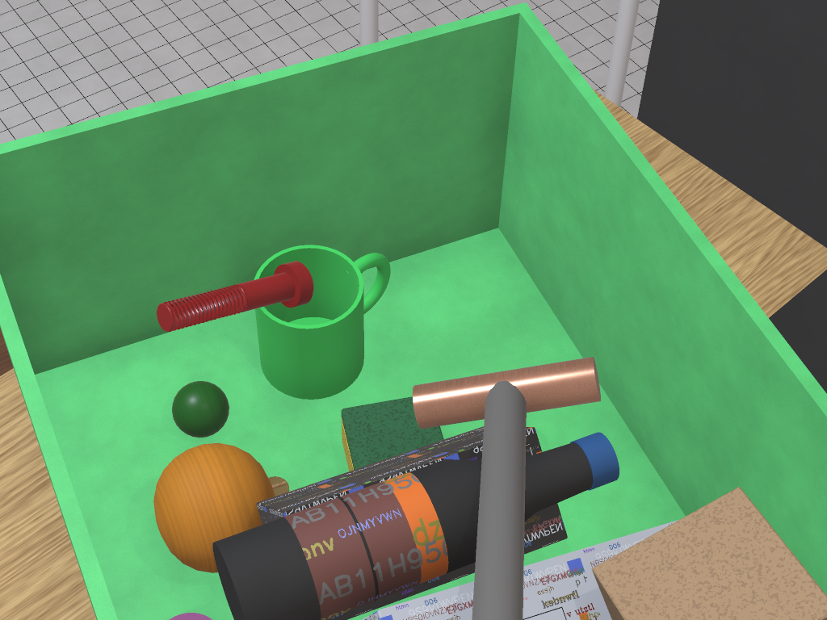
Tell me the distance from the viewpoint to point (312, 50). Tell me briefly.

Maybe 2.360 m.

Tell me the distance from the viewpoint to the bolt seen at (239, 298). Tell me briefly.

Maybe 0.949 m.

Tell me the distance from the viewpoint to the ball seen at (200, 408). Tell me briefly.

Maybe 0.975 m.

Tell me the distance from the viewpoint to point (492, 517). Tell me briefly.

Maybe 0.731 m.

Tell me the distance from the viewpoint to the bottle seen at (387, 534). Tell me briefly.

Maybe 0.757 m.

